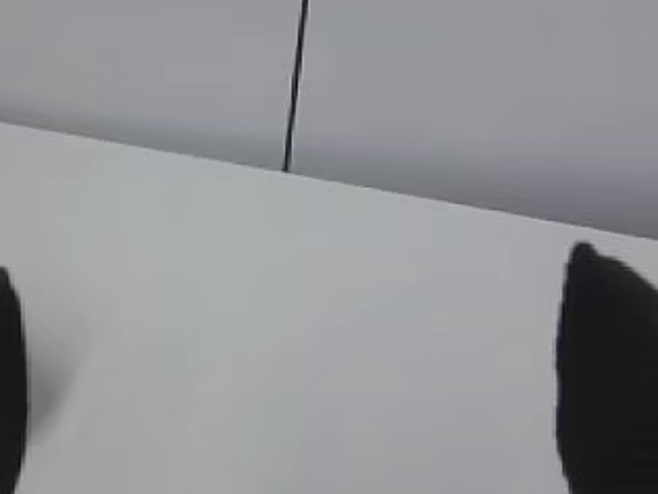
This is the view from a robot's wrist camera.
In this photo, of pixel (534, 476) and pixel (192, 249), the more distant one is pixel (192, 249).
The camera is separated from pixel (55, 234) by sixty centimetres.
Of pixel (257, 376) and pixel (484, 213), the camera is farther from pixel (484, 213).
